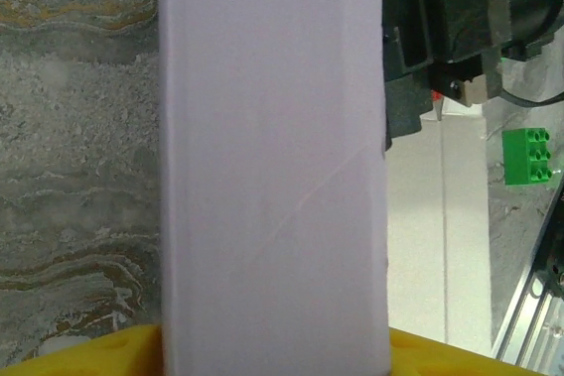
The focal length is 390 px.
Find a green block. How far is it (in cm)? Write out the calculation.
Pixel: (527, 155)
Edges: (525, 129), (529, 184)
Span in the image = √((529 − 525)² + (184 − 129)²) = 55 px
Physical span ≈ 4.6 cm
Depth = focal length × physical span ÷ span in the image = 390 × 4.6 ÷ 55 = 32.6 cm
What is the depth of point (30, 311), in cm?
17.0
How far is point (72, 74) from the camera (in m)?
0.179
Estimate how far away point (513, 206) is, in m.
0.344
